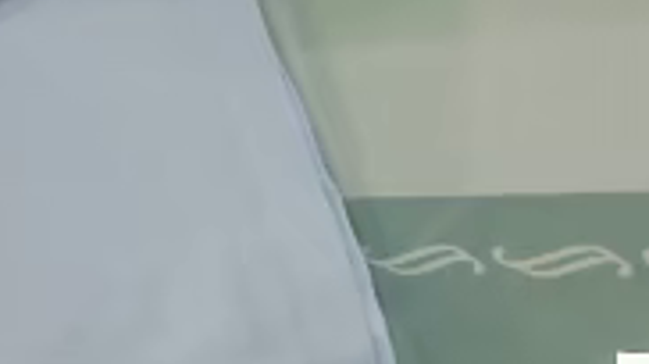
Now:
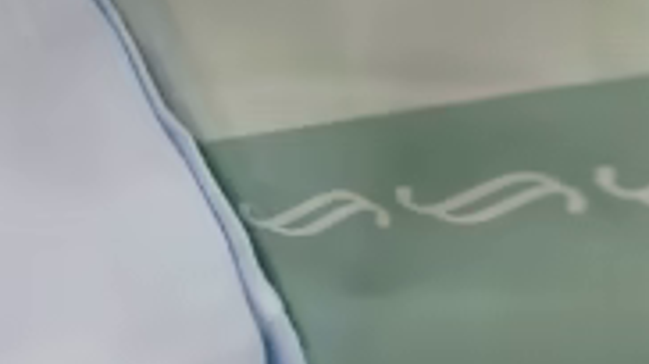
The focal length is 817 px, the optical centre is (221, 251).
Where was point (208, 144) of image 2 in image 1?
[350, 200]
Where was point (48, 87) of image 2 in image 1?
[217, 141]
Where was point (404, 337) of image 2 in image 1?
[475, 356]
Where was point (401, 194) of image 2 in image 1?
[495, 251]
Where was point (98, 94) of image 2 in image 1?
[261, 152]
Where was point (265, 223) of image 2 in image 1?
[381, 262]
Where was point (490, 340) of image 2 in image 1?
[541, 363]
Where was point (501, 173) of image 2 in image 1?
[575, 244]
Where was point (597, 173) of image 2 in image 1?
[644, 251]
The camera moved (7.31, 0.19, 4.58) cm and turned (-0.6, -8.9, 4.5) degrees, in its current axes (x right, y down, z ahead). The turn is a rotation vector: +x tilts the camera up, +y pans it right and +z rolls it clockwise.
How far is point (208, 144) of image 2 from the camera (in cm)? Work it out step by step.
Match in image 1: (350, 200)
Lens distortion: small
With the camera's turn undone = (350, 200) rotated by (0.6, 8.9, -4.5) degrees = (479, 174)
Parallax in x = 479 - 208 = 271 px
Pixels from centre = 479 - 221 = 258 px
Depth = (focal length * move right - pixels from centre * move ahead) / parallax = (817 * 7.31 - 258 * 4.58) / 271 = (5972.27 - 1181.64) / 271 = 4790.63 / 271 = 17.7 cm
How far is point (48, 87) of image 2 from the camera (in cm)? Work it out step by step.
Match in image 1: (217, 141)
Lens distortion: small
With the camera's turn undone = (217, 141) rotated by (0.6, 8.9, -4.5) degrees = (336, 127)
Parallax in x = 336 - 48 = 288 px
Pixels from centre = 336 - 221 = 115 px
Depth = (focal length * move right - pixels from centre * move ahead) / parallax = (817 * 7.31 - 115 * 4.58) / 288 = (5972.27 - 526.7) / 288 = 5445.57 / 288 = 18.9 cm
